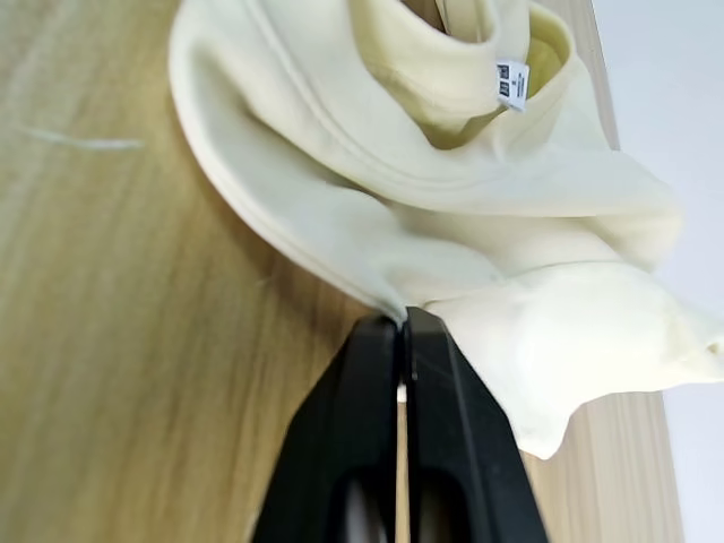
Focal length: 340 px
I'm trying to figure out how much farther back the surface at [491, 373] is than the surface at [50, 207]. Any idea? Depth difference is 2.5 inches.
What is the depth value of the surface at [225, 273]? I'd estimate 3.5 inches.
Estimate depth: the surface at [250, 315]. Close to 3.6 inches.
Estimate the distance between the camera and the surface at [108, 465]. That's 3.1 inches.
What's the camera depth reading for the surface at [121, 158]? Depth: 3.3 inches.
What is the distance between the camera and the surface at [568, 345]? 6.1 inches, roughly.
